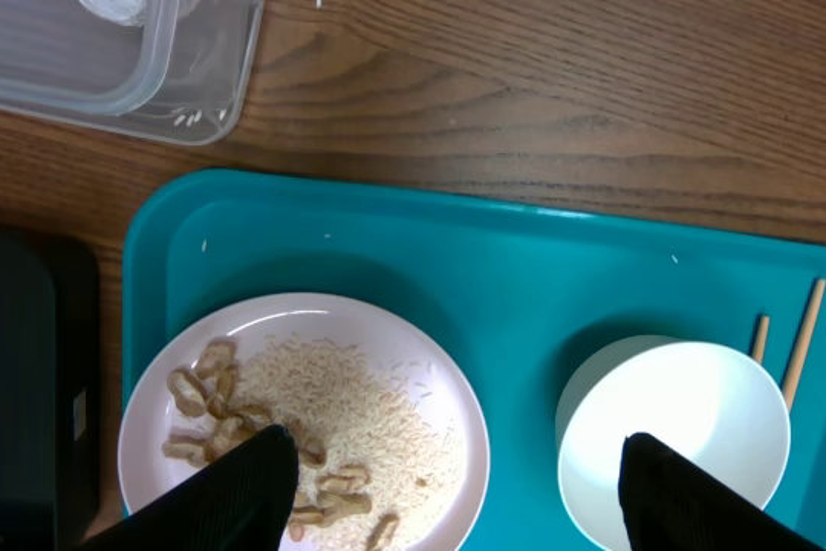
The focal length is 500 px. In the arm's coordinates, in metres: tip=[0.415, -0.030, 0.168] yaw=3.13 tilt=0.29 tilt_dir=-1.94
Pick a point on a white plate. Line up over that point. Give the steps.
White plate: pixel (317, 316)
Where the gripper would land: (425, 280)
Offset right in the picture ≈ -0.056 m
Offset up in the picture ≈ -0.017 m
Picture right, in the arm's axes = (cos(yaw), sin(yaw)) = (cos(3.13), sin(3.13)) = (-1.000, 0.012)
Picture up, in the arm's axes = (-sin(yaw), cos(yaw)) = (-0.012, -1.000)
Move = offset right * picture right + offset up * picture up = -0.056 * (-1.000, 0.012) + (-0.017) * (-0.012, -1.000) = (0.056, 0.016) m
Target = tip + move = (0.415, -0.030) + (0.056, 0.016) = (0.471, -0.014) m
Distance to move = sqrt(0.056^2 + 0.016^2) = 0.058 m
Lined up before the move (within 0.02 m)? 0.058 >= 0.02, so no
